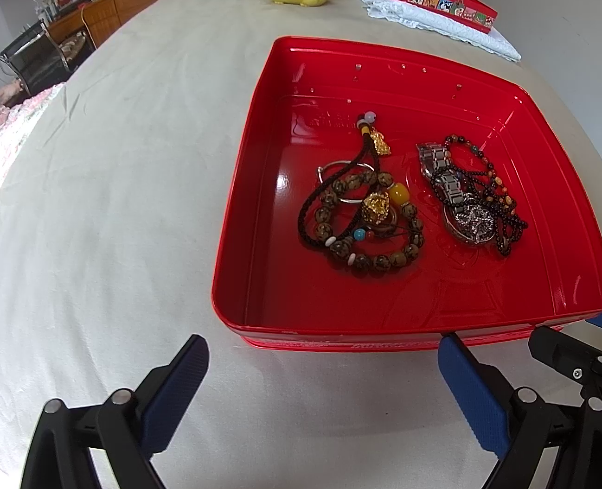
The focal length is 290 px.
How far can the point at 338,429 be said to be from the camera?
13.7 centimetres

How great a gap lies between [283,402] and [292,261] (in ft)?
0.285

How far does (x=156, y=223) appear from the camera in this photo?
0.191m

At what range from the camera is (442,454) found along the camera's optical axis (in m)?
0.126

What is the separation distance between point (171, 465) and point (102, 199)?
21.0 centimetres

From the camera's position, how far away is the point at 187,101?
250mm

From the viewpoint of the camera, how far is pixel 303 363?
0.154 meters

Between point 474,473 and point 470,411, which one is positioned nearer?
point 470,411

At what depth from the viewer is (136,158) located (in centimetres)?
21.8

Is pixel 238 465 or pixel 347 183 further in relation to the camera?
pixel 347 183

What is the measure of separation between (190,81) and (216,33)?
0.481 feet

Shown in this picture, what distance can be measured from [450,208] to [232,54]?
0.307 meters

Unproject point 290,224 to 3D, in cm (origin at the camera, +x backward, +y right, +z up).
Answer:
(-19.2, -0.7, 1.4)

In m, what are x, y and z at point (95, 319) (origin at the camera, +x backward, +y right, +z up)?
(-0.159, -0.148, -0.051)

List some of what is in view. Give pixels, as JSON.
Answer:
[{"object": "red tray", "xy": [248, 217]}]

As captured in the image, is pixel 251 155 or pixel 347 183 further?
pixel 347 183

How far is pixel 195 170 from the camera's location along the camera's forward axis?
21.1 centimetres

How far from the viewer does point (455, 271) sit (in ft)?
0.591
